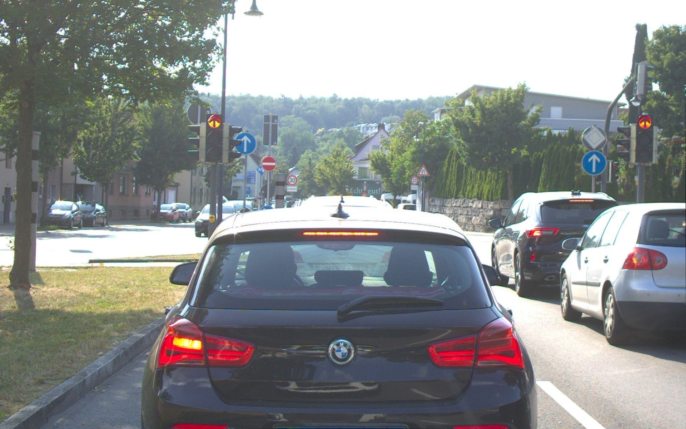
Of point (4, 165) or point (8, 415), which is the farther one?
point (4, 165)

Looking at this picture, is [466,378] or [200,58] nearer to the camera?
[466,378]

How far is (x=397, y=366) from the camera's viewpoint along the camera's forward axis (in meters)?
4.88

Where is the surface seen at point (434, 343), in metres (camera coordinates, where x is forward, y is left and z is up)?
(4.84, -0.37, -0.52)

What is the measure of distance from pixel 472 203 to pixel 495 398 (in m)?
68.9

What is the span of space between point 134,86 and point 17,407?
387 inches

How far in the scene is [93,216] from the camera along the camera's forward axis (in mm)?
68953

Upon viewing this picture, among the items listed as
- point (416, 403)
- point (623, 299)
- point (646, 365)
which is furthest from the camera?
point (623, 299)

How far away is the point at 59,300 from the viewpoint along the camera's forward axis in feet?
53.9

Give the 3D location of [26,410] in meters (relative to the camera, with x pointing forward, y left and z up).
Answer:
(7.83, 2.01, -1.27)

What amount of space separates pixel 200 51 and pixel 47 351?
6.63 meters

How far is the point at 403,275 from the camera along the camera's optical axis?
6242 mm

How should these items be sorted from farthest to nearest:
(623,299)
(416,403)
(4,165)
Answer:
(4,165)
(623,299)
(416,403)

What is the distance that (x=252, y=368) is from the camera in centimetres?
490

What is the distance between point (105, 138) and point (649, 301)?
66675 millimetres

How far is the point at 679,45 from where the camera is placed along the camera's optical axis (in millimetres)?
54315

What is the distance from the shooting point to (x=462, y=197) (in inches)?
3068

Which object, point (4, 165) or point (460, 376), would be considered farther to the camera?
point (4, 165)

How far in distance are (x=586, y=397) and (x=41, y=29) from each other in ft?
28.6

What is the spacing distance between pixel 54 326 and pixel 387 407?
8.74 metres

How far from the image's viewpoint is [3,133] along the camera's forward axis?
65.8 meters

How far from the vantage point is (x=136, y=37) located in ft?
64.2

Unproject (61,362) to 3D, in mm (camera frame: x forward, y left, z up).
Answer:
(10152, 2311, -1252)
